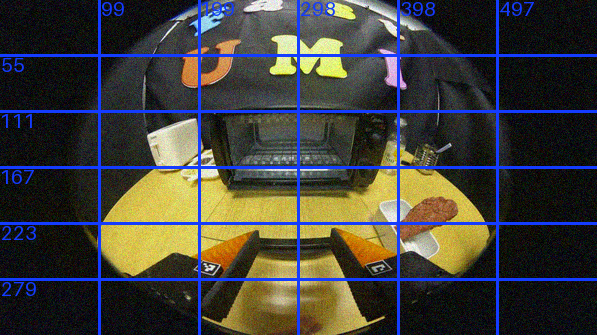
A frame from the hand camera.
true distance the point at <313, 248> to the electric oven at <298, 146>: 0.336 m
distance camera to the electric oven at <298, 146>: 0.440 m
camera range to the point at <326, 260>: 0.171 m
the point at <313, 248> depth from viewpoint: 0.168 m
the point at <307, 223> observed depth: 0.237 m
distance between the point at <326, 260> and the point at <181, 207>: 0.307 m
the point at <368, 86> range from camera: 0.494 m
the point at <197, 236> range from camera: 0.189 m
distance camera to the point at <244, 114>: 0.218 m
